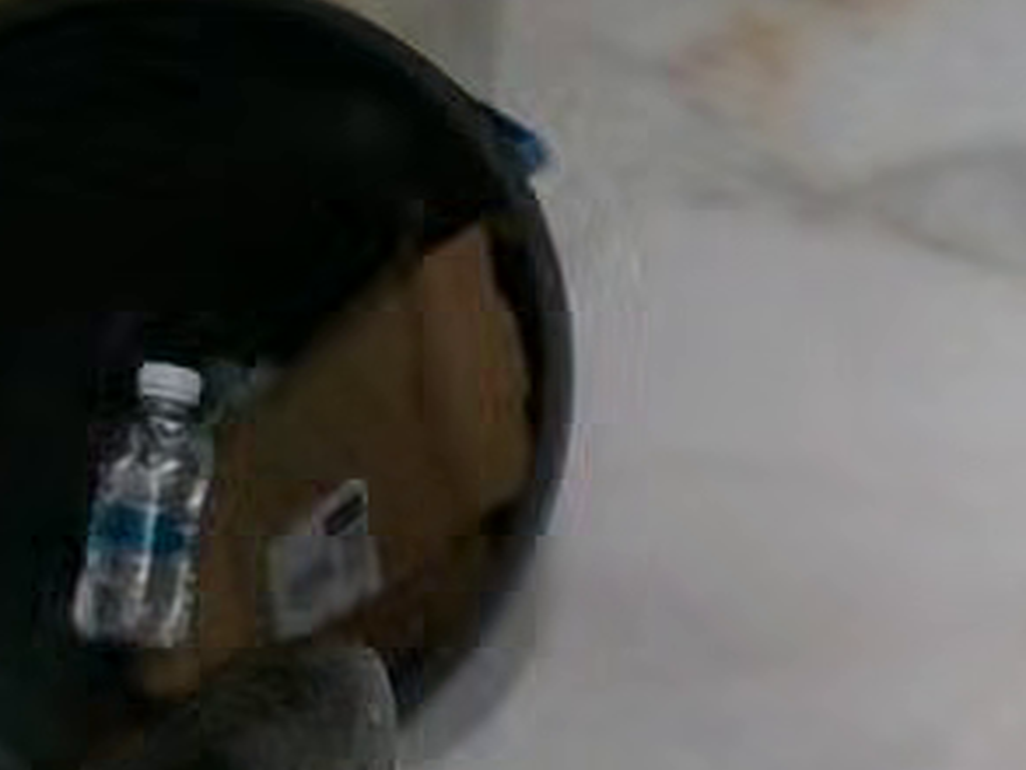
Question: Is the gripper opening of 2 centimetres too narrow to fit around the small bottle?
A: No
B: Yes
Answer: B

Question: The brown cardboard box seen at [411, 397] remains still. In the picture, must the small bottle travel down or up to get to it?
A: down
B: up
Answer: B

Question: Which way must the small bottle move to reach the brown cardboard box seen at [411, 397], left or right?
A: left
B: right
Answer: B

